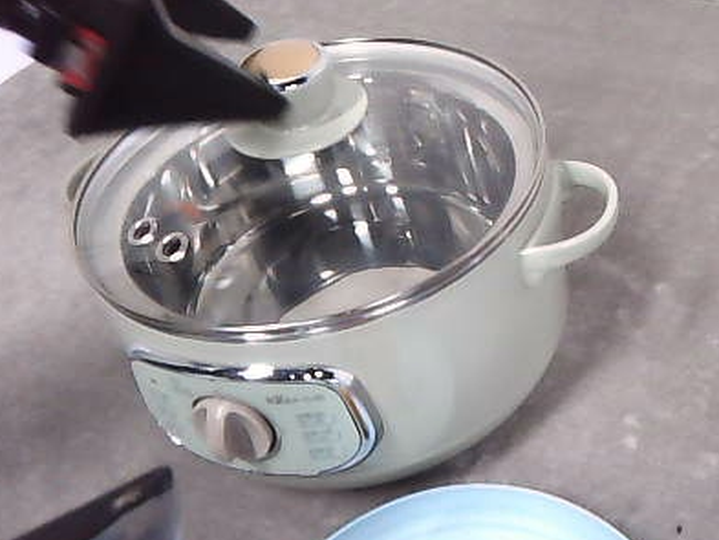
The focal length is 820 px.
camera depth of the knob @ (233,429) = 370 millimeters
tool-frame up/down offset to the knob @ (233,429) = 103 millimeters down
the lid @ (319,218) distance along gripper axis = 385 millimeters
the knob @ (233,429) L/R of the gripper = left
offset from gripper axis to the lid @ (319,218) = 92 millimeters left / 48 millimeters down
